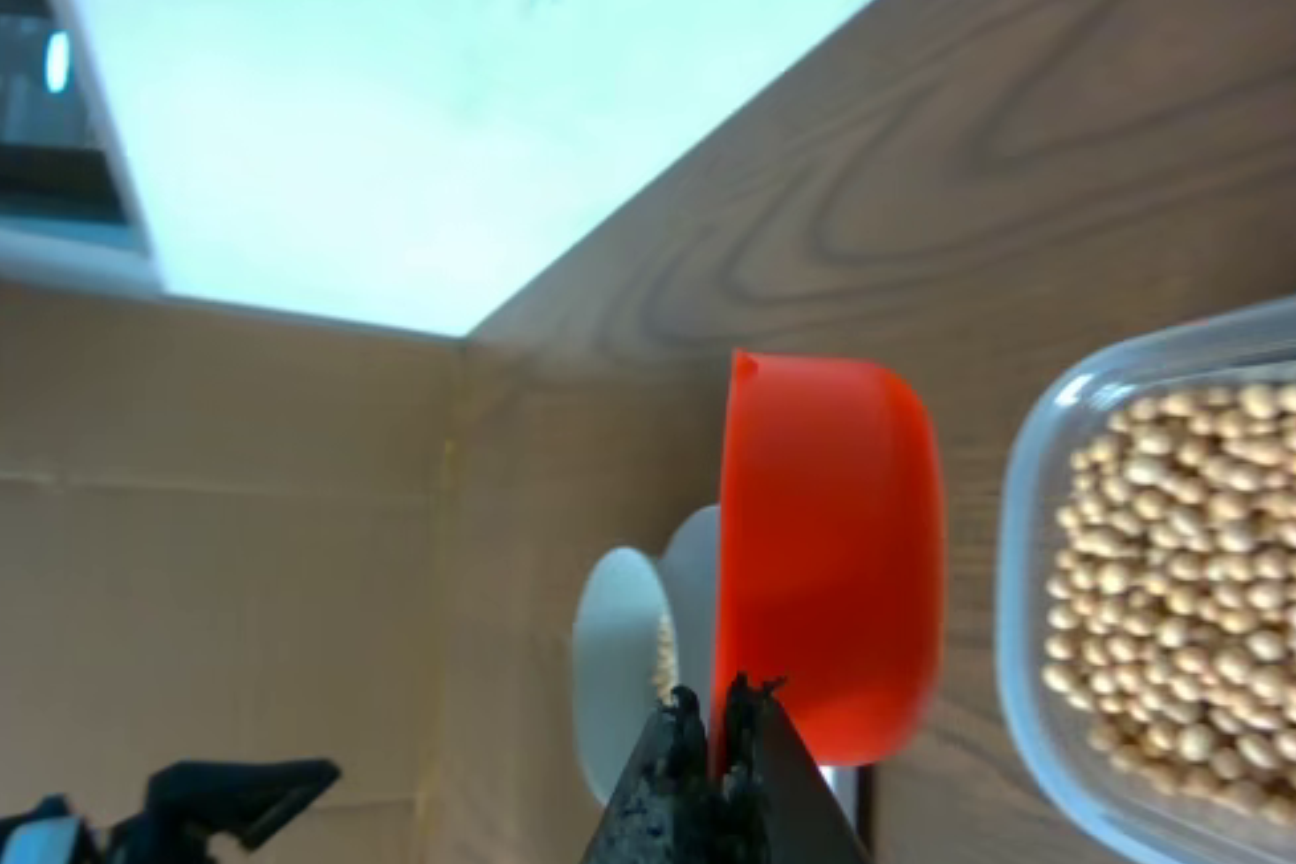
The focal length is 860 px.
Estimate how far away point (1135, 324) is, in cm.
27.3
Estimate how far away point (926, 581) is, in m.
0.114
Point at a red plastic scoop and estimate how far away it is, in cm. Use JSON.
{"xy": [833, 478], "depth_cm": 11.4}
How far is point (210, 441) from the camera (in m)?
1.015
